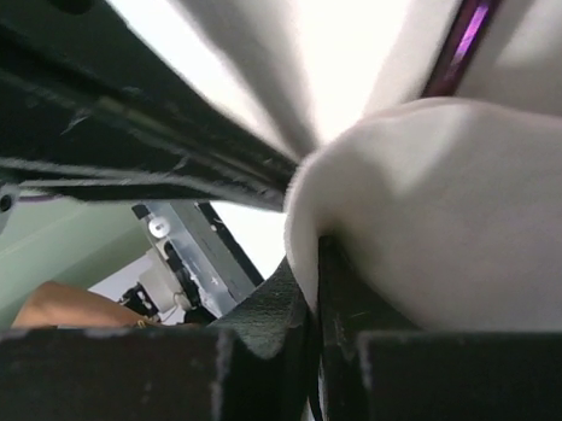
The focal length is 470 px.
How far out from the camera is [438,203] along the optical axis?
0.262 ft

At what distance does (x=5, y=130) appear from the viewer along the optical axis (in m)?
0.09

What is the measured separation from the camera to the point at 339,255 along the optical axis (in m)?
0.12

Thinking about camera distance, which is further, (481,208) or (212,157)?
(212,157)

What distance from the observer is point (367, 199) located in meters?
0.09

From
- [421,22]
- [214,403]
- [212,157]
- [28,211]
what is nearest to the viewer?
[214,403]

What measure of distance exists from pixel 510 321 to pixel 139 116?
0.09 m

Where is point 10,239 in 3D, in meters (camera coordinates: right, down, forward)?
(-0.910, 0.096, 1.663)

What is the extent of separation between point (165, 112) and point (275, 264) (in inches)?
6.72

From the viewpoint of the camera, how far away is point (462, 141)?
67 millimetres

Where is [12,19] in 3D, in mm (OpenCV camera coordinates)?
(-48, -35, 87)

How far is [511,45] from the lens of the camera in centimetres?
5.8

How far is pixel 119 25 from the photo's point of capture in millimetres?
101

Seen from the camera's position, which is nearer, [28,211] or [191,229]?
[191,229]

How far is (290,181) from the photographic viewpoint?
0.425ft

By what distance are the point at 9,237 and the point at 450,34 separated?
1.84 metres

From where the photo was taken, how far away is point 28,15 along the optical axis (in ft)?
0.29

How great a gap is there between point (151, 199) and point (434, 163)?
0.10 metres

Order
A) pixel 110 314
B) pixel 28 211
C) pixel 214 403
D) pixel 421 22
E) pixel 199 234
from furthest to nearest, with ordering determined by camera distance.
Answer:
pixel 28 211 → pixel 110 314 → pixel 199 234 → pixel 421 22 → pixel 214 403

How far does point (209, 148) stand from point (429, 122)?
0.199ft

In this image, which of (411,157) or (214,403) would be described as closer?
(214,403)

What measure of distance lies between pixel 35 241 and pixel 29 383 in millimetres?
1908

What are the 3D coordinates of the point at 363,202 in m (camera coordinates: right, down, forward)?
(0.017, -0.002, 0.095)
